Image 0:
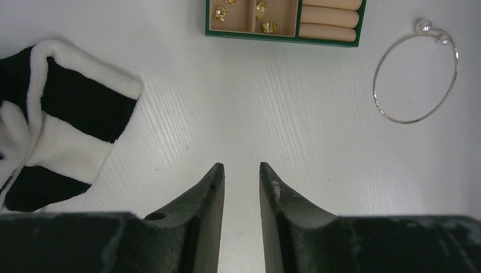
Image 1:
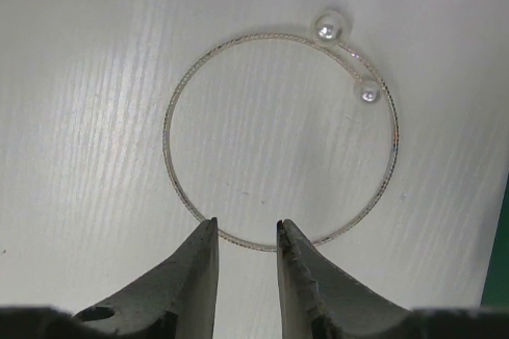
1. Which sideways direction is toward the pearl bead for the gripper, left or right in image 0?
Right.
